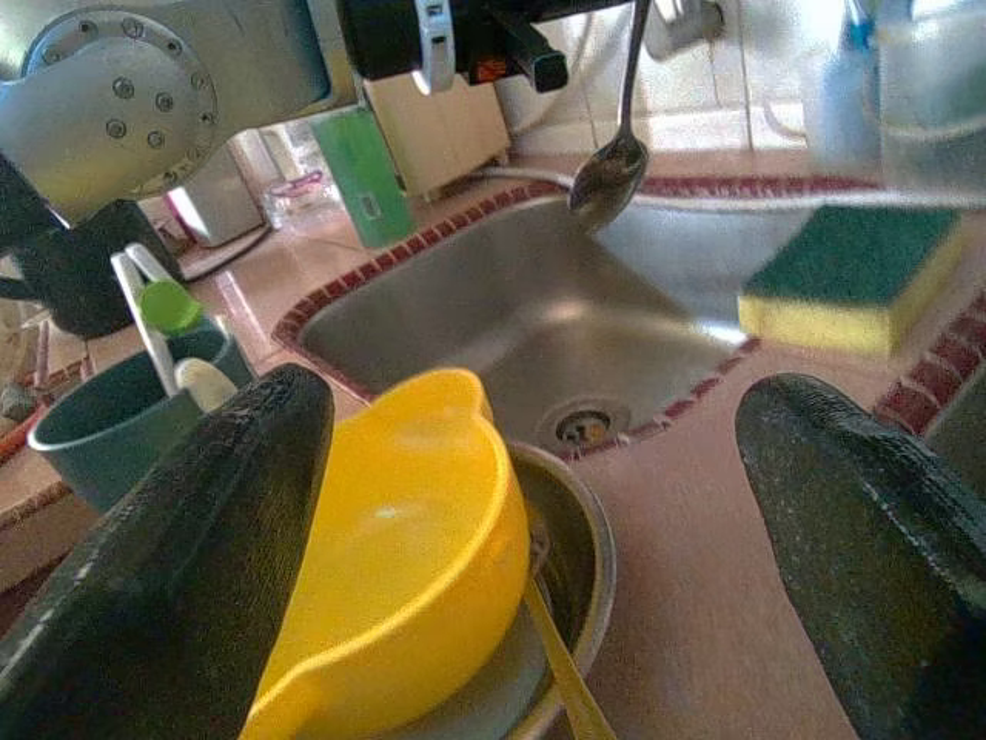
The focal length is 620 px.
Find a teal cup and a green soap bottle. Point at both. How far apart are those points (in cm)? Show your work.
Teal cup: at (103, 435), depth ≈ 21.3 cm
Green soap bottle: at (350, 139), depth ≈ 59.1 cm
Difference across the image ≈ 23.8 cm
Depth difference = 59.1 - 21.3 = 37.8 cm
Total distance = √(difference across the image² + depth difference²) = √(23.8² + 37.8²) = 44.7 cm
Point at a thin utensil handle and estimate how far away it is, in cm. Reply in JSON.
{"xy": [587, 720], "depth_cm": 14.0}
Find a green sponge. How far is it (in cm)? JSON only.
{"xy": [851, 284], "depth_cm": 26.8}
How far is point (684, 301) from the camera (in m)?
0.563
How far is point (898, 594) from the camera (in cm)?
6.3
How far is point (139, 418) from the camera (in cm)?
21.4
